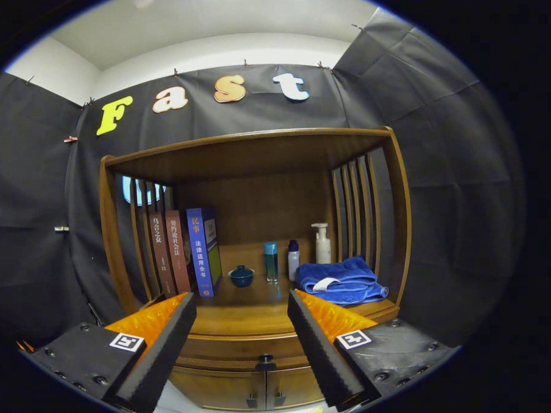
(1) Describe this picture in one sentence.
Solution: A wide-angle view past two gripper fingers shows a wooden cabinet holding books, bottles, a small lidded pot and a folded cloth, with black fabric and colourful letters behind it.
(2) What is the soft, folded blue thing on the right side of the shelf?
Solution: A blue towel or cloth
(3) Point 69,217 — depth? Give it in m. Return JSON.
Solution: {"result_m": 0.716}
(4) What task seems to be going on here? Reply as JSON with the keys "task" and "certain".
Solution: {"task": "a gripper is facing a wooden shelf of household items, perhaps to pick up or tidy something", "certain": false}
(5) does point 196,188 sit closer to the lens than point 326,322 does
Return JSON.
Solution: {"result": false}
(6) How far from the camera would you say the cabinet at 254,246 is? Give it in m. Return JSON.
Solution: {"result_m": 0.663}
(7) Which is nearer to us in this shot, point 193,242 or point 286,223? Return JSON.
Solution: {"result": "point 193,242"}
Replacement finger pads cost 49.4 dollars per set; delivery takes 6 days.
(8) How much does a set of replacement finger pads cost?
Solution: A set of replacement finger pads costs 49.4 dollars.
